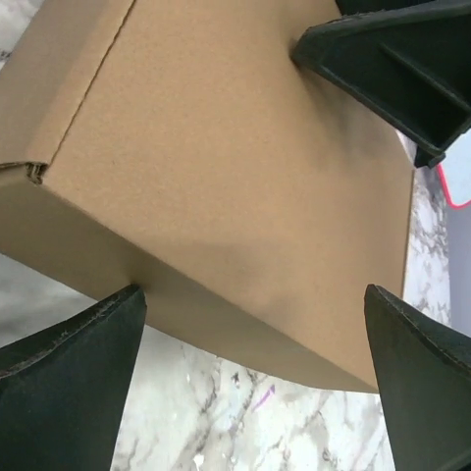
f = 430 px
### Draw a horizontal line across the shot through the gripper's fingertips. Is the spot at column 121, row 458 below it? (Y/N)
Y.

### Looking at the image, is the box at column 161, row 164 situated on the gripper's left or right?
Left.

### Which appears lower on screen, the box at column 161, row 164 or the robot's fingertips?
The robot's fingertips.

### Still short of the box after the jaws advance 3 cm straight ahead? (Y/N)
N.

